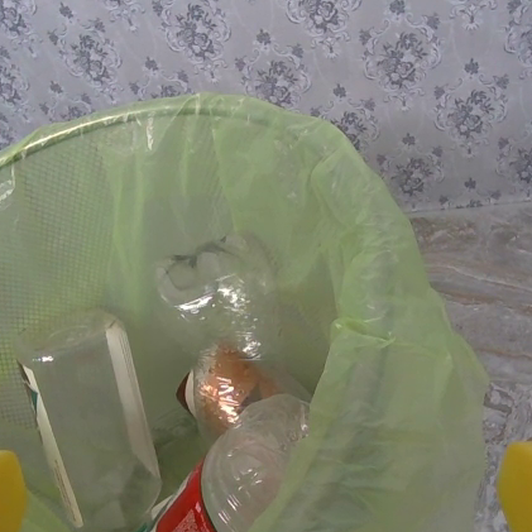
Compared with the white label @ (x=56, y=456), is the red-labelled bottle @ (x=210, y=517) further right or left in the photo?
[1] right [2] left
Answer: [1]
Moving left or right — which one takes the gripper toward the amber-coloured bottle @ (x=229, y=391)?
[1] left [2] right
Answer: [1]
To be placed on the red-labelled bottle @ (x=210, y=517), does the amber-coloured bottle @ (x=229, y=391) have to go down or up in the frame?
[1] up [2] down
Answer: [2]
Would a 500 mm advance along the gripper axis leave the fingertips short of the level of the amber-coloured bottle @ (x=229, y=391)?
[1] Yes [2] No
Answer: [2]
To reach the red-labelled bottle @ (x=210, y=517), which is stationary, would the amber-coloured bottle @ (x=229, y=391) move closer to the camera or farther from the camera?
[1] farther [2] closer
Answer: [2]
